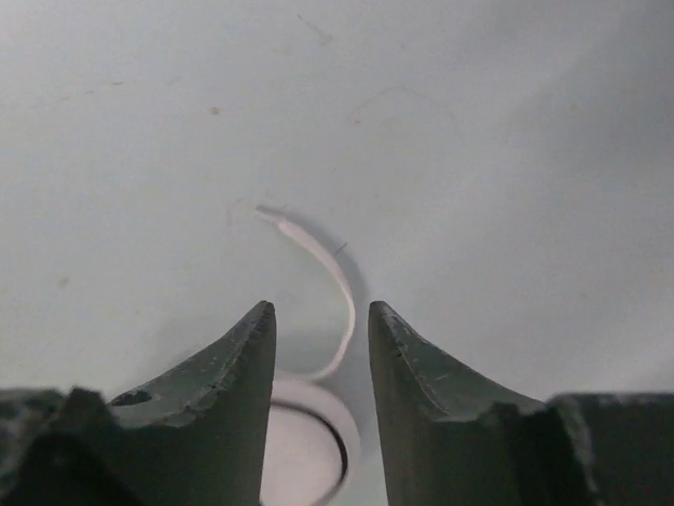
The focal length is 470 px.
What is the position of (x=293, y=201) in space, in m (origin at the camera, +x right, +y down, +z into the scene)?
(-0.026, -0.030, 0.272)

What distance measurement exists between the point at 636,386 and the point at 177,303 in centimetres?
28.8

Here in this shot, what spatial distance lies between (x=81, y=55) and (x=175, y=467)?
10.95 inches

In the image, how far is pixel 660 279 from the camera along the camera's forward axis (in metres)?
0.283

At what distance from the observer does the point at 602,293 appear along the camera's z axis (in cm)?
28.3

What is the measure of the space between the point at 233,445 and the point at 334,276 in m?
0.198

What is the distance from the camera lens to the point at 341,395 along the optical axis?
28.9cm

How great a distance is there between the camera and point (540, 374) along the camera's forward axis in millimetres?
289

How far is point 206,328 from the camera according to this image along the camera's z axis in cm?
28.2

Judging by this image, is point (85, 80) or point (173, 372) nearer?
point (173, 372)

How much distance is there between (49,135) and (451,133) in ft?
0.768

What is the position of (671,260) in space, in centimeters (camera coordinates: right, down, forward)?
(20.0, 0.4, 28.2)

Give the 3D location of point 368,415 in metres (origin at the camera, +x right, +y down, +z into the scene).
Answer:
(0.019, 0.102, 0.291)

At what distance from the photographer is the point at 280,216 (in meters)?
0.273

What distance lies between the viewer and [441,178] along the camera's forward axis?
272mm

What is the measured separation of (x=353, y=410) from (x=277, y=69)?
209 mm

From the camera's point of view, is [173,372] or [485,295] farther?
[485,295]

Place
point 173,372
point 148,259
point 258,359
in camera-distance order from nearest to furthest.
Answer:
1. point 173,372
2. point 258,359
3. point 148,259

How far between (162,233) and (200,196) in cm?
3.2

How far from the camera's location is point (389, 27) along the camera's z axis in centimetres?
26.0

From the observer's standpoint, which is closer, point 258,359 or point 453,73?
point 258,359

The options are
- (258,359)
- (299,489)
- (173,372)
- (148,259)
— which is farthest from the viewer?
(148,259)

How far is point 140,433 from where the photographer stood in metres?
0.043
